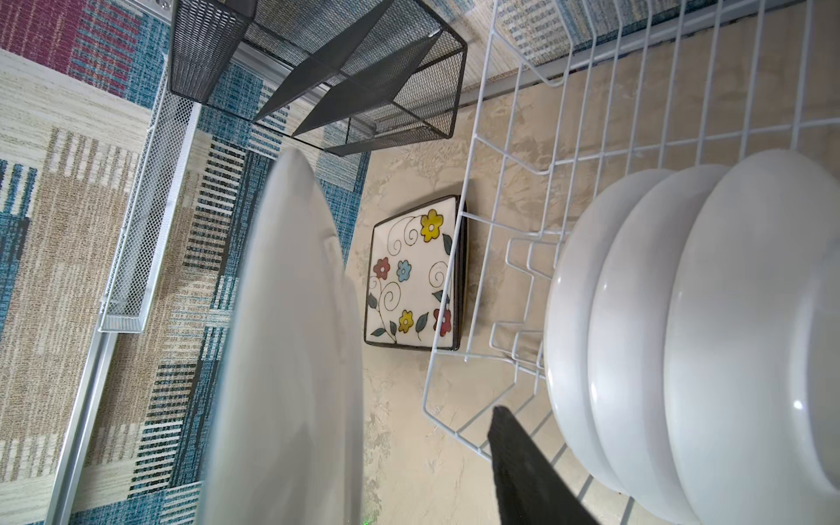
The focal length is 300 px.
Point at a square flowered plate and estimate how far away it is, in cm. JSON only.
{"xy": [412, 246], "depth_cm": 50.0}
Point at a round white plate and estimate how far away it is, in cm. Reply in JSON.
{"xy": [575, 274], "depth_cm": 16.4}
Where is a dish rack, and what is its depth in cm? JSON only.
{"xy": [512, 351], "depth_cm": 37.4}
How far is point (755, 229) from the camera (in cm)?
13.4
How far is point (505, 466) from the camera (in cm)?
8.1
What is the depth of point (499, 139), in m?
0.447
